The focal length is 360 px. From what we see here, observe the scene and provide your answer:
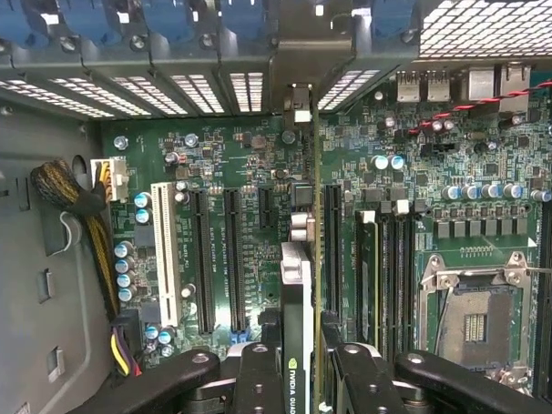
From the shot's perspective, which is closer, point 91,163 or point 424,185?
point 91,163

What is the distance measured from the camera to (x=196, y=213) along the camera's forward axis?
0.706 ft

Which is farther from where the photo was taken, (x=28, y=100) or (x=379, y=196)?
(x=379, y=196)

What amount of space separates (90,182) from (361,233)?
163 millimetres

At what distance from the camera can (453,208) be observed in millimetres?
227

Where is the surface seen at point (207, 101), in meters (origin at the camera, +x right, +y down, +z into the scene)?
(-0.032, -0.050, 0.170)

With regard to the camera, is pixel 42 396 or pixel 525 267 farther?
pixel 525 267

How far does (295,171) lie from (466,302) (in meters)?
0.143

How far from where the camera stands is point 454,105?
208 millimetres

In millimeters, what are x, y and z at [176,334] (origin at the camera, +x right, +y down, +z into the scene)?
(-63, 81, 227)

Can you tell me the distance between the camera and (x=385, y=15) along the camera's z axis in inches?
3.89

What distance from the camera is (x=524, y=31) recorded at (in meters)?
0.148

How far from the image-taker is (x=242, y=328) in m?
0.226

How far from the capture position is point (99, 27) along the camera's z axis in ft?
0.316

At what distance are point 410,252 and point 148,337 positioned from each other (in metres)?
0.172

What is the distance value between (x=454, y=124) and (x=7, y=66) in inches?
8.74

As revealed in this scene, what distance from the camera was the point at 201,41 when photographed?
0.107 meters
